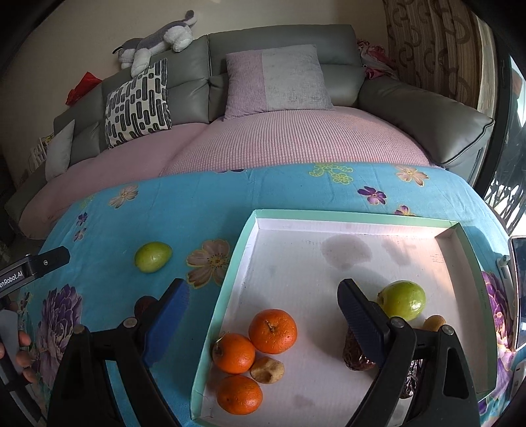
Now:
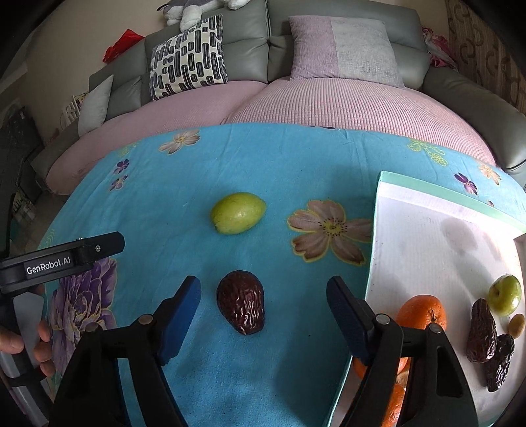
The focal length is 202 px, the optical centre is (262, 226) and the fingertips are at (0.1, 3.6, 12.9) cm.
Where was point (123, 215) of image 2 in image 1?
[84, 261]
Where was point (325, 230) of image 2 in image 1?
[211, 264]
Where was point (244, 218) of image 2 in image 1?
[153, 261]
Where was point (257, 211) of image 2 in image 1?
[162, 254]
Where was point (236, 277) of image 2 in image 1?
[142, 299]
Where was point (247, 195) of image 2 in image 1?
[155, 244]
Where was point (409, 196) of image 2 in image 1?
[288, 224]
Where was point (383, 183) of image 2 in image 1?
[259, 218]
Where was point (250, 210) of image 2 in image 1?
[157, 254]
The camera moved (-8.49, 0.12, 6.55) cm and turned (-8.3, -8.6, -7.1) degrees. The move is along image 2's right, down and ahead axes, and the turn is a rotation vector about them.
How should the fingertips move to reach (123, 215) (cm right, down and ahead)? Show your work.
Match in image 1: (84, 261)
Lens distortion: too large to triangulate
Depth ≈ 23.3 cm
Right of the camera ≈ -19.4 cm
Down from the camera ≈ -1.5 cm
Offset = (right, down, depth) − fingertips = (-19.4, -1.5, 23.3) − (0.1, 3.6, 12.9) = (-19.5, -5.1, 10.4) cm
If I closed now, would that point be between the fingertips? no
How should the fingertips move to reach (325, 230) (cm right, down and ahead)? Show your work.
Match in image 1: (211, 264)
Lens distortion: small
Corrected for the turn = (211, 264) rotated by (8.3, 8.6, 7.1) degrees = (240, 229)
Shift in x = 240 − 325 = -85 px
Pixels from centre = 240 − 262 = -22 px
Depth = (focal length × move right − pixels from centre × move ahead) / shift = (202 × (-8.49) − (-22) × 6.55) / (-85) = (-1714.98 − (-144.1)) / (-85) = -1570.88 / (-85) = 18.5 cm
Right of the camera ≈ 6.0 cm
Down from the camera ≈ 0.4 cm
Offset = (right, down, depth) − fingertips = (6.0, 0.4, 18.5) − (0.1, 3.6, 12.9) = (5.9, -3.2, 5.6) cm
If I closed now, would that point be between the fingertips? no
